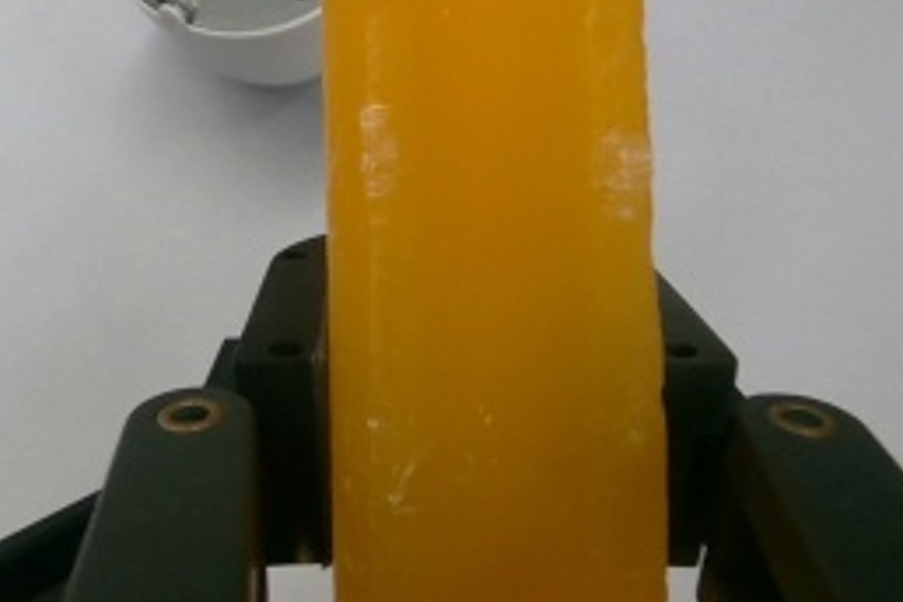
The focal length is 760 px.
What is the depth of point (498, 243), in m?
0.076
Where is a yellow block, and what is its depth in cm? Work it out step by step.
Position in the image: (498, 418)
Edge pixels: (329, 321), (654, 315)
Size in the image = sqrt((654 - 329)^2 + (321 - 315)^2) = 325 px
Real size ≈ 3.3 cm
Distance from the camera = focal length * real size / size in the image = 760 * 3.3 / 325 = 7.7 cm
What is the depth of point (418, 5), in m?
0.077
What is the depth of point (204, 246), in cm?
24.4
